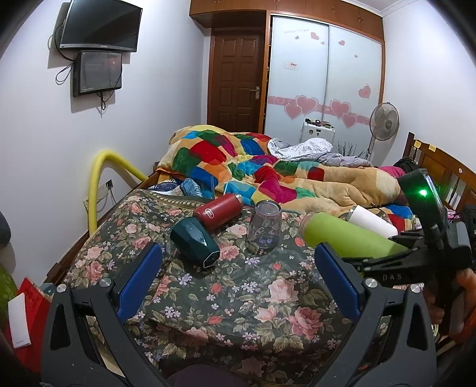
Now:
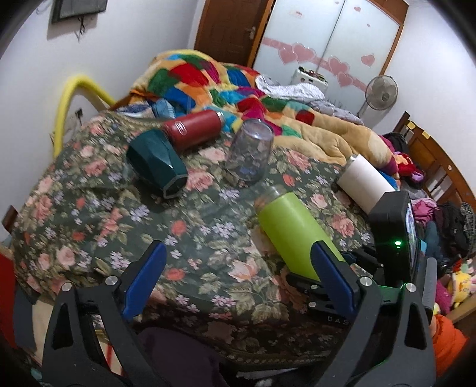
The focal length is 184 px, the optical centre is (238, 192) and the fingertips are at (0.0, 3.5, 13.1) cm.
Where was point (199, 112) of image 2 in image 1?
[221, 196]
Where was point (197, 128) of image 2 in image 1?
[222, 211]
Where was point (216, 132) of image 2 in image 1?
[238, 211]
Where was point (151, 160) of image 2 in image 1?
[191, 242]
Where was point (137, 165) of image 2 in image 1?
[180, 244]
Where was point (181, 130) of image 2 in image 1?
[209, 215]
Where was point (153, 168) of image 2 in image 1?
[193, 247]
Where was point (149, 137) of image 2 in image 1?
[187, 224]
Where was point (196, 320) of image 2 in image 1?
[232, 358]
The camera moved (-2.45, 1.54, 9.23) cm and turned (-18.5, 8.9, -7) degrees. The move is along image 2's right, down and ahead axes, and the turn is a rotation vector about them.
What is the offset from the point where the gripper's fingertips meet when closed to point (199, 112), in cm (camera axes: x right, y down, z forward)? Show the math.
In image 1: (221, 196)
Lens distortion: too large to triangulate
Depth ≈ 31.3 cm
Right of the camera ≈ -7.3 cm
Down from the camera ≈ -14.7 cm
From the fingertips = (right, down, depth) - fingertips = (-7.3, -14.7, 31.3) - (0.0, 3.5, 13.1) = (-7.3, -18.2, 18.2) cm
Between the fingers? no
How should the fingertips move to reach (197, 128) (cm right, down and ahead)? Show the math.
In image 1: (222, 211)
Lens distortion: too large to triangulate
Depth ≈ 29.9 cm
Right of the camera ≈ -7.2 cm
Down from the camera ≈ -11.0 cm
From the fingertips = (right, down, depth) - fingertips = (-7.2, -11.0, 29.9) - (0.0, 3.5, 13.1) = (-7.2, -14.5, 16.8) cm
Between the fingers? no
